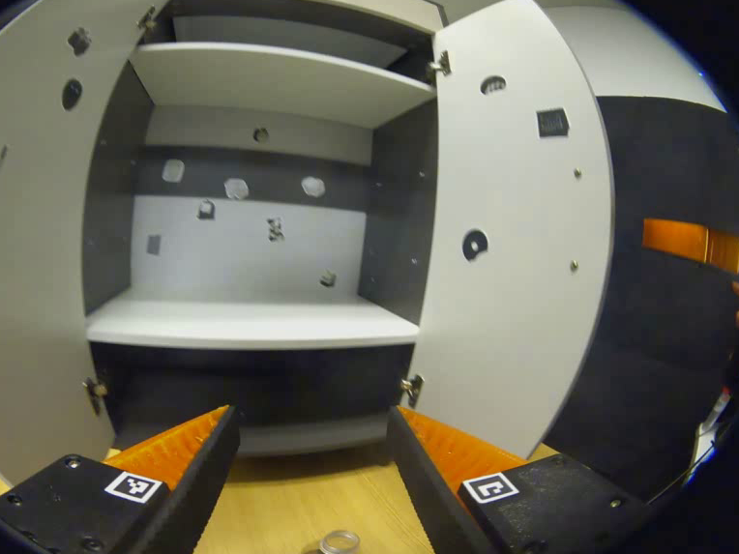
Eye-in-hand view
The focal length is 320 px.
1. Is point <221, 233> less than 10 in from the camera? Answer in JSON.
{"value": false}
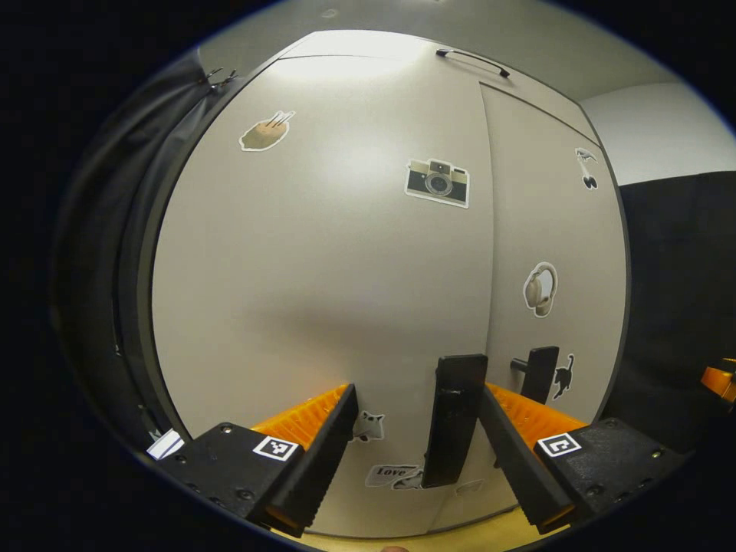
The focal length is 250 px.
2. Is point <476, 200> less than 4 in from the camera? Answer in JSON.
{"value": false}
